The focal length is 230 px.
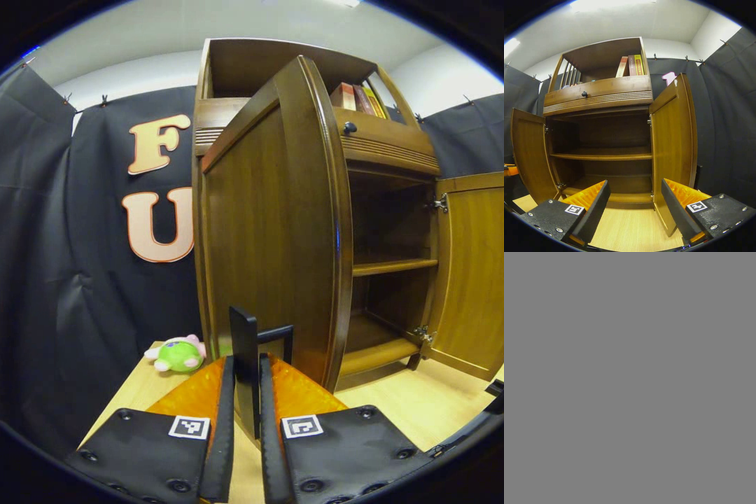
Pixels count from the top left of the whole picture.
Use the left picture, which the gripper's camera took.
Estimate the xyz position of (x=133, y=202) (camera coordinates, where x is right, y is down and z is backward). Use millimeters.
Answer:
(-474, -230, -789)

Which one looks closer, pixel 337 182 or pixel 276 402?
pixel 276 402

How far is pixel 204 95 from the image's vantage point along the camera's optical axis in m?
0.383

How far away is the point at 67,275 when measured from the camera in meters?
0.622

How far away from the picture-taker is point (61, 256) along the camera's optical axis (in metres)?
0.607

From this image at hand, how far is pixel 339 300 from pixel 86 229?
94.2cm

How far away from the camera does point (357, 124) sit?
1.167 ft

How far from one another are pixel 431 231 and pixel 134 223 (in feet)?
3.292

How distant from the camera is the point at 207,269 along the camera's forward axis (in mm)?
367

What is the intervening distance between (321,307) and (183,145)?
908mm

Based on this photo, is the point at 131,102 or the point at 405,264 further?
the point at 131,102

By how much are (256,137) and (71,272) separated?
84.8 centimetres

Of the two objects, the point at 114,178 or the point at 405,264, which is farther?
the point at 114,178

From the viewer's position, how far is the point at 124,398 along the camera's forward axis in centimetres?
39.0

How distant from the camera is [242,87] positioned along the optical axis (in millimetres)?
688

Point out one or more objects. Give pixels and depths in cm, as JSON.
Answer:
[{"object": "green plush toy", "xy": [178, 353], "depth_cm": 56.2}]

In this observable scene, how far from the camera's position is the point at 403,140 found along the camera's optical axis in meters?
0.365

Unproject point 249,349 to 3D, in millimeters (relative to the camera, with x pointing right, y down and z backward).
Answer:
(-1, 60, -110)
